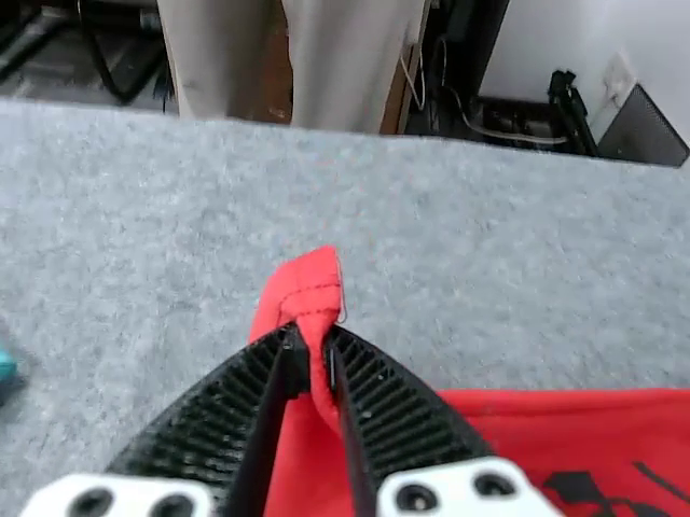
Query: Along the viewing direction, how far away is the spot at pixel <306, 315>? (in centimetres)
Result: 13.1 centimetres
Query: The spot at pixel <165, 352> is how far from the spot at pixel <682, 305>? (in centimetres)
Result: 30.1 centimetres
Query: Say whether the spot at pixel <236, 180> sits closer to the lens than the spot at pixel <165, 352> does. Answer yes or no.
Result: no
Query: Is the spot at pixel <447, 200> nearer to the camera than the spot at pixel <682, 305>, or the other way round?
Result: the spot at pixel <682, 305>
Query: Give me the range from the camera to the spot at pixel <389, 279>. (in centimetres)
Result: 30.4 centimetres
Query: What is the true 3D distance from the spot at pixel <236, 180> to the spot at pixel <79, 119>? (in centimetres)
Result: 15.8 centimetres
